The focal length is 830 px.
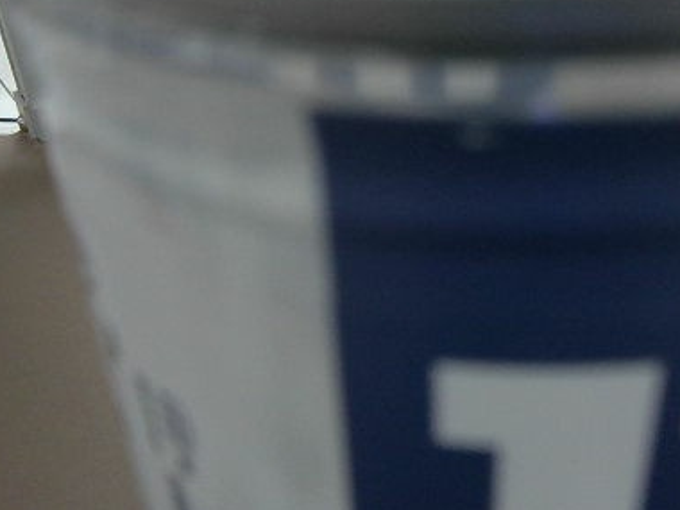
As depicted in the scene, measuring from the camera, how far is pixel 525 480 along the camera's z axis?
0.101 metres

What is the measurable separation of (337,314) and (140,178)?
3.6 centimetres

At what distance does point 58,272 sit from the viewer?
1.286 feet

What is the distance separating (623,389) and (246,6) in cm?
6.8

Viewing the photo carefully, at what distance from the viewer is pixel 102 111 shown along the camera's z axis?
0.118 m

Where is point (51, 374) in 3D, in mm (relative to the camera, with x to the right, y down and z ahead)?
(-111, 46, 337)

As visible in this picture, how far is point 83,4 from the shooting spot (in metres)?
0.124

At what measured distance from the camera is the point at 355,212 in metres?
0.093

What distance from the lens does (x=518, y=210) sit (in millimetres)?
92

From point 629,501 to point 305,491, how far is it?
4.2 cm

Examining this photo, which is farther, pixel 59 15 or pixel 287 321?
pixel 59 15

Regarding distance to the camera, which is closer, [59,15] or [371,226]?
[371,226]

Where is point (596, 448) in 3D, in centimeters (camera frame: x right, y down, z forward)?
(3.2, 2.4, 10.3)

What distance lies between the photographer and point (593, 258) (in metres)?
0.094

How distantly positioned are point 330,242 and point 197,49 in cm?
3.4

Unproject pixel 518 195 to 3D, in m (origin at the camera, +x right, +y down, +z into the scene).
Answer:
(0.020, -0.007, 0.092)

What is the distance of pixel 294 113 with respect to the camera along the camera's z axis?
9.8 centimetres

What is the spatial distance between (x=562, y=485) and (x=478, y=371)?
0.069 ft

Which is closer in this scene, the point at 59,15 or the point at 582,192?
the point at 582,192

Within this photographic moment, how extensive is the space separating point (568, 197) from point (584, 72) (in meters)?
0.018

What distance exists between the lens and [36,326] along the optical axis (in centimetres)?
36.1
